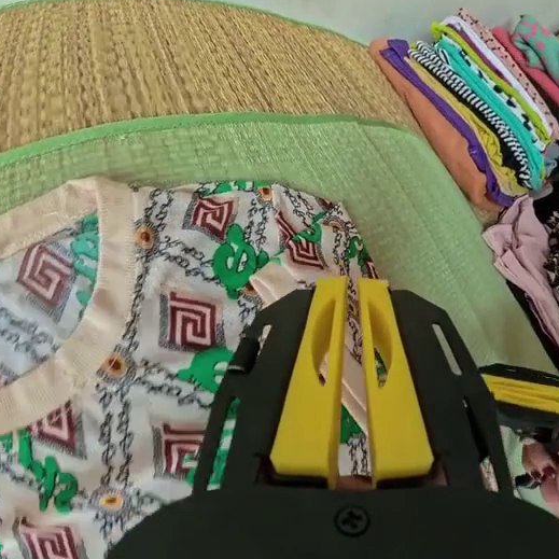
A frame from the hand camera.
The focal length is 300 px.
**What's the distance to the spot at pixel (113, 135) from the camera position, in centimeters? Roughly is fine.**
17 cm.

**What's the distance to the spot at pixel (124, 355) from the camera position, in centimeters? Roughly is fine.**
13 cm.

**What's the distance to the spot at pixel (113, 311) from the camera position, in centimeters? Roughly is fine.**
14 cm.

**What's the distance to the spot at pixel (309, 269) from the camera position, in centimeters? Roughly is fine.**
20 cm.

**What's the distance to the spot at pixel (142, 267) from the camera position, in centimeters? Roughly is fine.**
15 cm.

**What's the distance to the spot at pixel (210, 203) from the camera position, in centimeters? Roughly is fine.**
19 cm.

